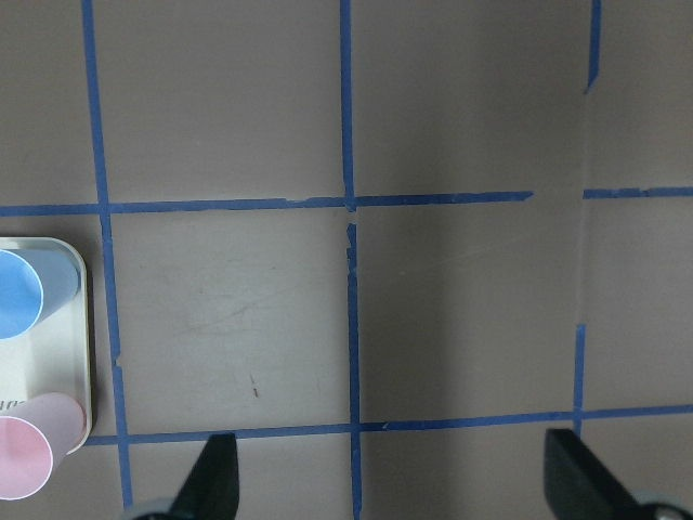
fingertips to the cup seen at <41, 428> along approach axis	26.0 cm
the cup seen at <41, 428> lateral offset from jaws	left: 28.1 cm
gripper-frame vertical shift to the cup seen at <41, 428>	down: 11.7 cm
